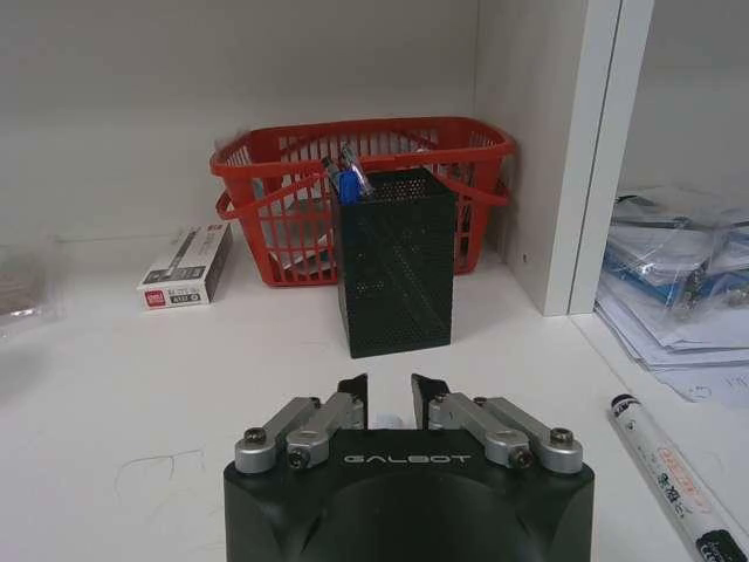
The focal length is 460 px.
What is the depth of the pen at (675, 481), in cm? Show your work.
True size ~ 1.7 cm
Edges: (659, 492), (691, 472)
Apparent size = sqrt((691 - 659)**2 + (492 - 472)**2) = 38 px
Depth = focal length * true size / apparent size = 460 * 1.7 / 38 = 20.6 cm
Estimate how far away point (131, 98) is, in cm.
48.0
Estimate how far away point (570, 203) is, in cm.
30.8
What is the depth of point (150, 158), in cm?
50.9
